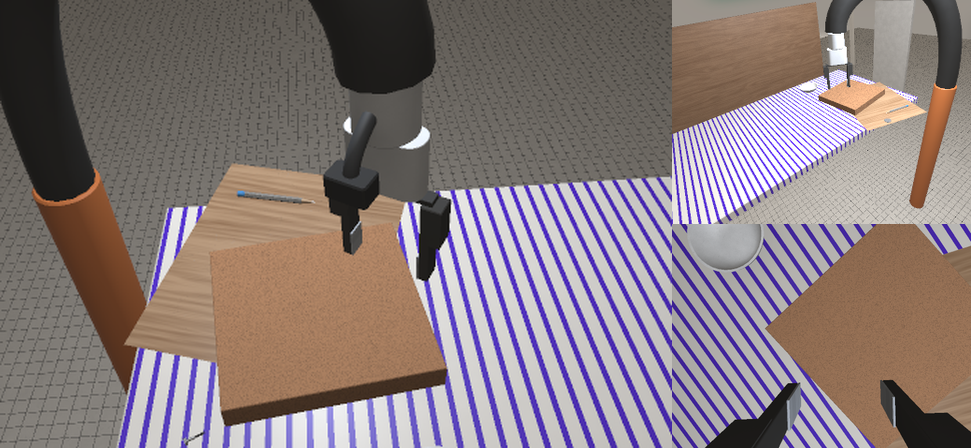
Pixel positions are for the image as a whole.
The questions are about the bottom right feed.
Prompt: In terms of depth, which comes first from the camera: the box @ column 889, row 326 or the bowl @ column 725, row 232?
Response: Going with the box.

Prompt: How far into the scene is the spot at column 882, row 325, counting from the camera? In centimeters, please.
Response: Maybe 17.9 centimeters.

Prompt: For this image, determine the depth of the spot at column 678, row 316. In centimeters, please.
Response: Estimated at 24.6 centimeters.

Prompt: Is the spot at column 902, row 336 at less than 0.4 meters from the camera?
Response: yes

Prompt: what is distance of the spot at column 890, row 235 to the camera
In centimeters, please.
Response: I'd say 16.5 centimeters.

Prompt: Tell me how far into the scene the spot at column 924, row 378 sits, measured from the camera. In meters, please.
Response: The depth is 0.180 meters.

